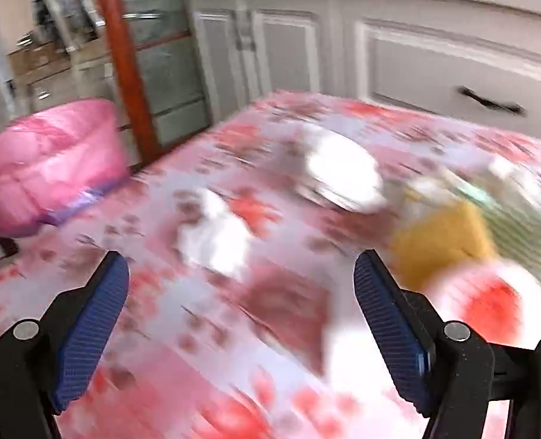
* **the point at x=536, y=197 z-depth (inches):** 10
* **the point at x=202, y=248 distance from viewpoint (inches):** 11
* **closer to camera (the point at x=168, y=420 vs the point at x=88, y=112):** point at x=168, y=420
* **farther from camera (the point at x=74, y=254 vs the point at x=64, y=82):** point at x=64, y=82
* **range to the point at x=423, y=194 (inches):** 12
